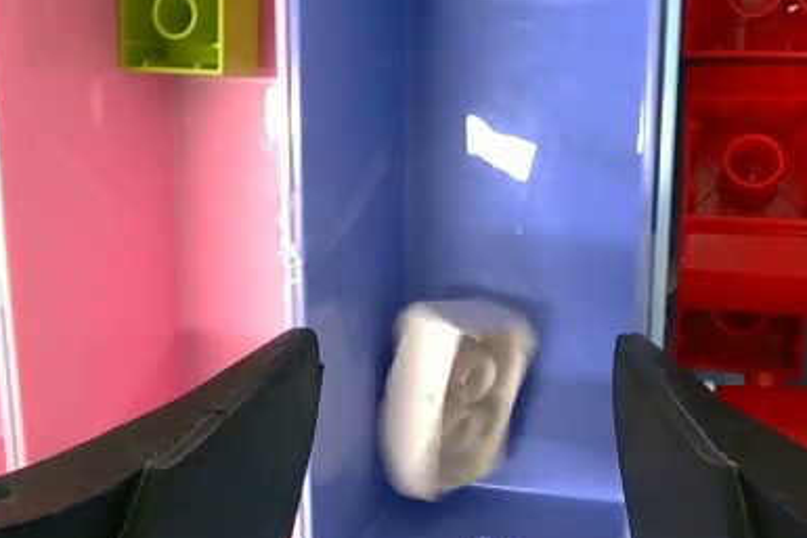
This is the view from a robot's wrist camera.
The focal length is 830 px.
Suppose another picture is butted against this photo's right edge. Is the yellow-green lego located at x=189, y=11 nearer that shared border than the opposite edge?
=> no
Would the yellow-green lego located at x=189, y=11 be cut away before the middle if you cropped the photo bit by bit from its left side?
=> yes
